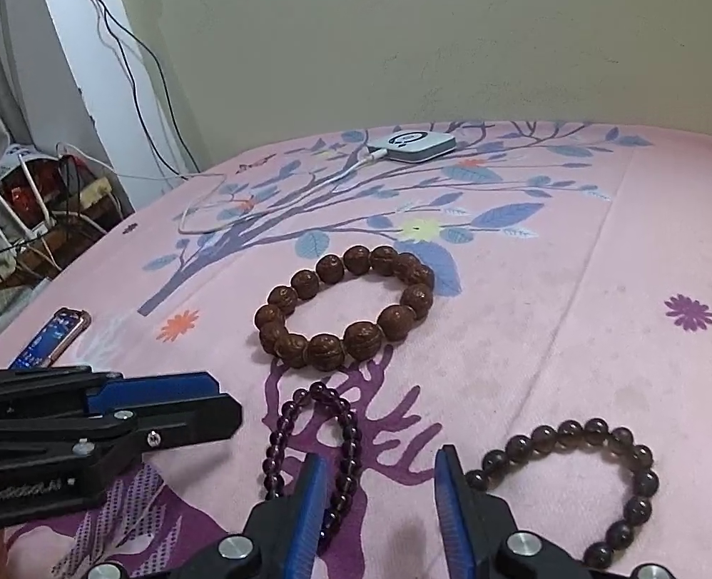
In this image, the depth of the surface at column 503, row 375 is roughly 16cm.
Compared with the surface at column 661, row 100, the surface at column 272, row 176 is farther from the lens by 19cm.
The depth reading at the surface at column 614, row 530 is 9cm.
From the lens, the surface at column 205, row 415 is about 15cm away.
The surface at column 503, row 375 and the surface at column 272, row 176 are 43cm apart.
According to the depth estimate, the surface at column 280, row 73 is 58cm from the camera.
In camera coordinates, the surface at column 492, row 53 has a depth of 42cm.
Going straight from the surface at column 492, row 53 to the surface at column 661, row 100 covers 19cm.
